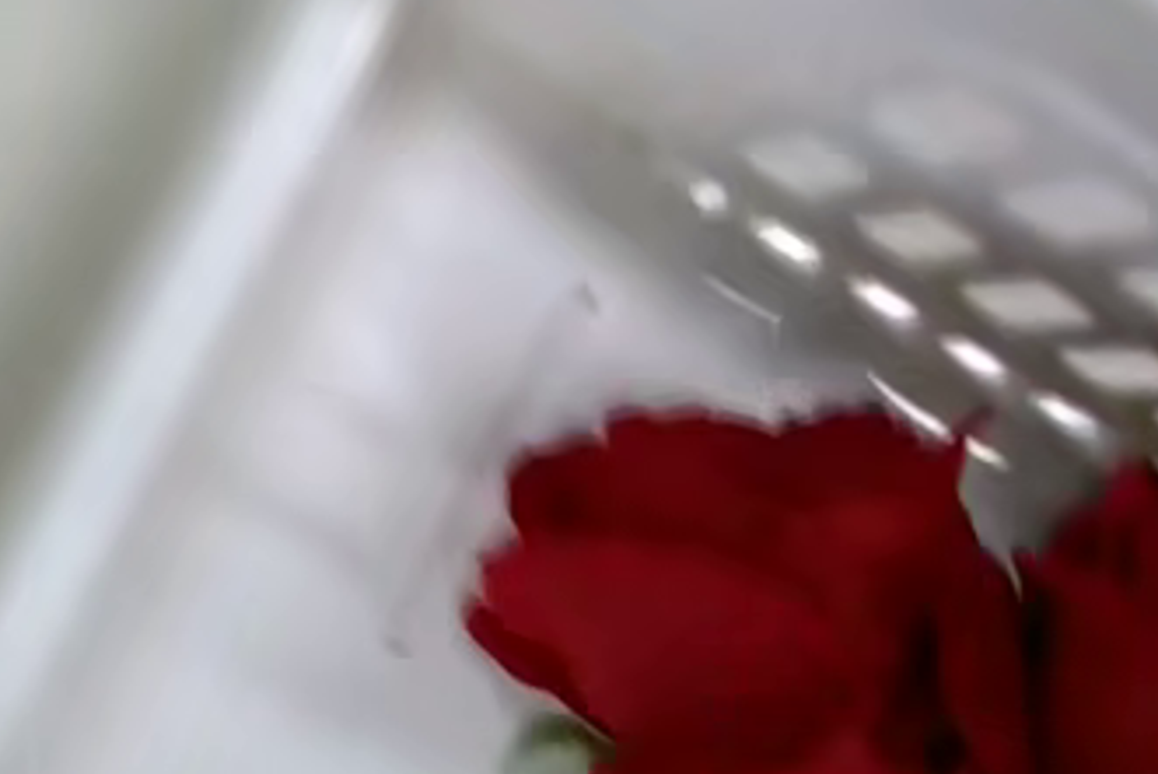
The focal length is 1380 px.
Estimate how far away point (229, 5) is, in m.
0.236
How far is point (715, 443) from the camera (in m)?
0.207
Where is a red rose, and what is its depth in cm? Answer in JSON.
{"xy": [813, 625], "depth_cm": 19.0}
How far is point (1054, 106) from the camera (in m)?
0.270
